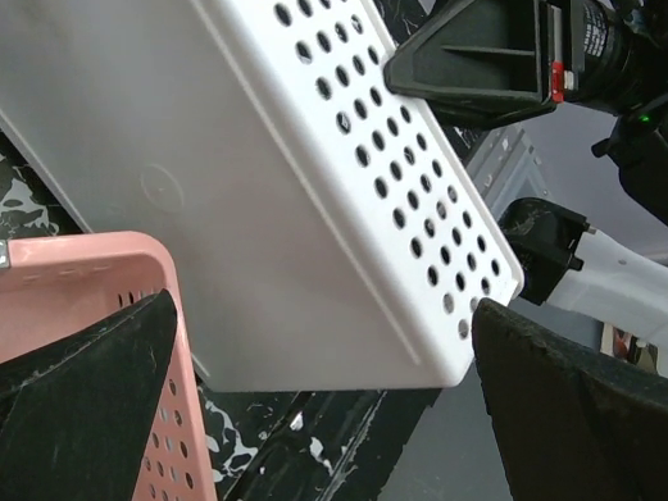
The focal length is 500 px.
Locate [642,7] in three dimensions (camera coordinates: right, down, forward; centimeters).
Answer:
(17.0, -13.4, 27.3)

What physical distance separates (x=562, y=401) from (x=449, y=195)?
16.5 centimetres

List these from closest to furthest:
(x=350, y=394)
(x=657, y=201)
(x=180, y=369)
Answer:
(x=180, y=369), (x=657, y=201), (x=350, y=394)

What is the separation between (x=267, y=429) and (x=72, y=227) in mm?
203

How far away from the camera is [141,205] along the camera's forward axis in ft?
0.87

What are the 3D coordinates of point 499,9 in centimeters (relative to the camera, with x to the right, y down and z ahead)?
(8.2, -12.0, 24.7)

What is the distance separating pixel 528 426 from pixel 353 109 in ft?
0.47

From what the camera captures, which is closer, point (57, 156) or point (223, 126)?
point (223, 126)

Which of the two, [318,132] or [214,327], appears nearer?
[318,132]

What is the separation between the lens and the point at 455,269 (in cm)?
23.6

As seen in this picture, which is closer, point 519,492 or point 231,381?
point 519,492

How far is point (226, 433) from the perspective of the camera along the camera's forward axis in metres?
0.36

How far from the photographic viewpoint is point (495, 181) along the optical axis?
0.65m

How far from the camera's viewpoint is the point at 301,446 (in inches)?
15.93

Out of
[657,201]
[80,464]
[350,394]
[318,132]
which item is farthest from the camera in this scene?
[350,394]

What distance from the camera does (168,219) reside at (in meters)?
0.26

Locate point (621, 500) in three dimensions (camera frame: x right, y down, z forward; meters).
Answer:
(0.042, 0.036, 0.074)

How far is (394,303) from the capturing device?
21.5cm

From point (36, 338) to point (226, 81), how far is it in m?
0.18

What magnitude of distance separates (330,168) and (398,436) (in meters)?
0.35

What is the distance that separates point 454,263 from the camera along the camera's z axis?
0.776ft

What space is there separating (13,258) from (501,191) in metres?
0.58

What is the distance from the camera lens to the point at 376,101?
0.22 m
